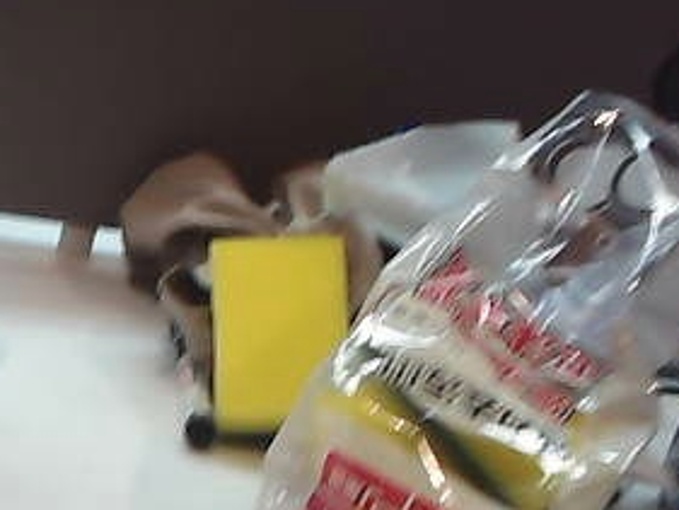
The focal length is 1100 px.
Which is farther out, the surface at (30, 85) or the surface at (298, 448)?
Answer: The surface at (30, 85).
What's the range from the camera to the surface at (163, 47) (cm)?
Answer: 66.6 centimeters.
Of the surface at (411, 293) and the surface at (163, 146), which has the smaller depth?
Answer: The surface at (411, 293).
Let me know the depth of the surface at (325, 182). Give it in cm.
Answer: 59.5 centimeters.
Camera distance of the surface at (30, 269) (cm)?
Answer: 67.8 centimeters.
